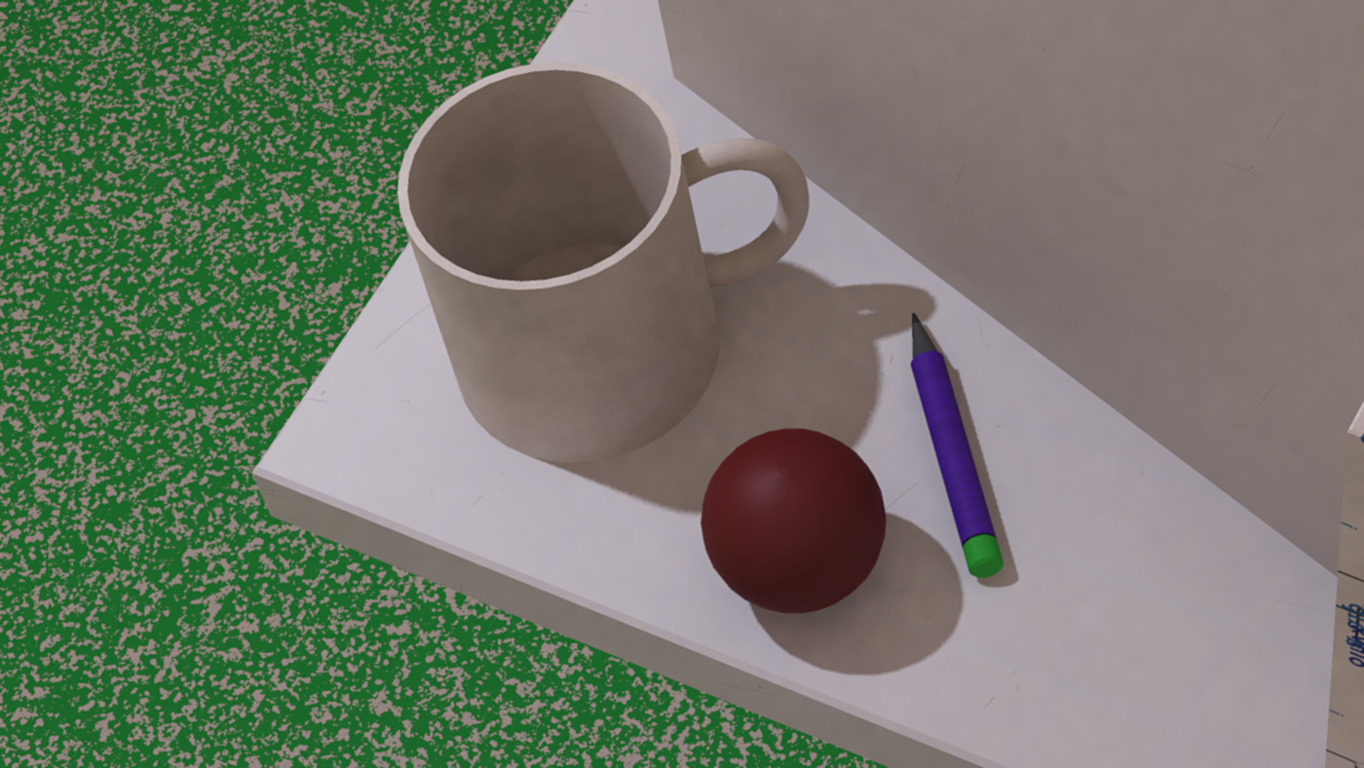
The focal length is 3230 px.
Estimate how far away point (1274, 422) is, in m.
0.928
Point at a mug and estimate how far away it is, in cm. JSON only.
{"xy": [564, 210], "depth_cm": 105.0}
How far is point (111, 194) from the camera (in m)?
2.017
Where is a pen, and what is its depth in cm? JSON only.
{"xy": [954, 456], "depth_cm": 99.2}
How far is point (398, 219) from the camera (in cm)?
197.5
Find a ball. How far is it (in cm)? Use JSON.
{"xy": [793, 520], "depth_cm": 93.9}
